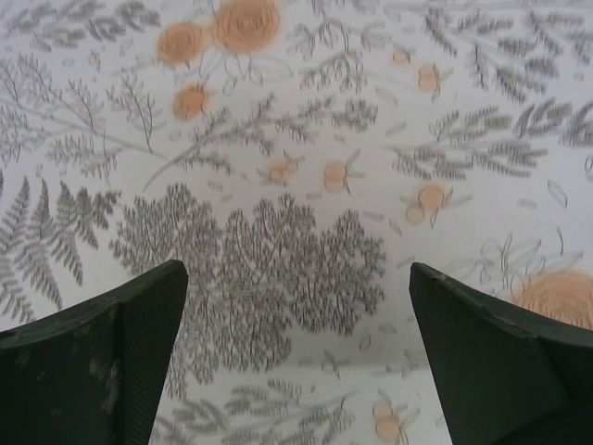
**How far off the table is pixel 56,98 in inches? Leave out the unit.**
0.0

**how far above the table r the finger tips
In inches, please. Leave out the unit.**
1.2

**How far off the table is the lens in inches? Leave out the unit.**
7.0

